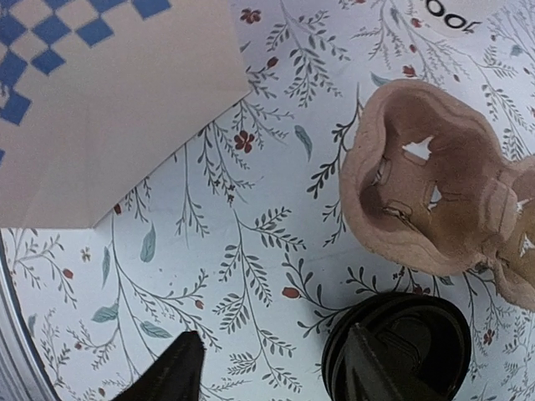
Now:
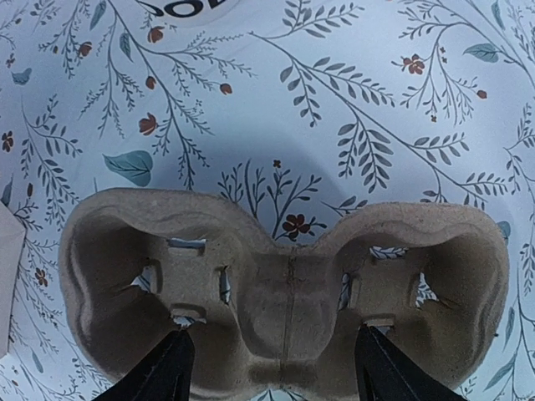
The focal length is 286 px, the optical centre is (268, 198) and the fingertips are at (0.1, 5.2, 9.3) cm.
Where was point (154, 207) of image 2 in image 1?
[459, 106]
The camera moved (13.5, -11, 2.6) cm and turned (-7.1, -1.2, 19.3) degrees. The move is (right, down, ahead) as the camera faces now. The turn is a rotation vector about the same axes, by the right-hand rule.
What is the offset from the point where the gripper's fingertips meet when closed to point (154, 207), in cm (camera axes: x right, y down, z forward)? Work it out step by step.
In image 1: (459, 106)
Lens distortion: too large to triangulate
Estimated depth: about 10.1 cm
Right of the camera: about -4.3 cm
Down from the camera: about 0.3 cm
Offset = (right, down, depth) - fingertips = (-4.3, 0.3, 10.1) - (0.1, 5.2, 9.3) = (-4.4, -4.9, 0.8) cm
Between the fingers? no
